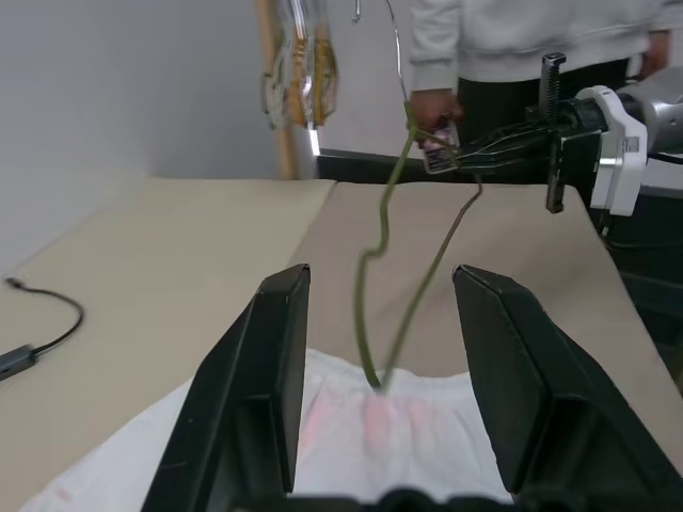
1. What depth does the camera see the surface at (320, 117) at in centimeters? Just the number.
67.8
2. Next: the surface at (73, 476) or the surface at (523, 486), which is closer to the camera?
surface at (523, 486)
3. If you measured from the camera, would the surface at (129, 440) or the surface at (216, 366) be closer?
surface at (216, 366)
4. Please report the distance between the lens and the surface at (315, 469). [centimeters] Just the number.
31.1
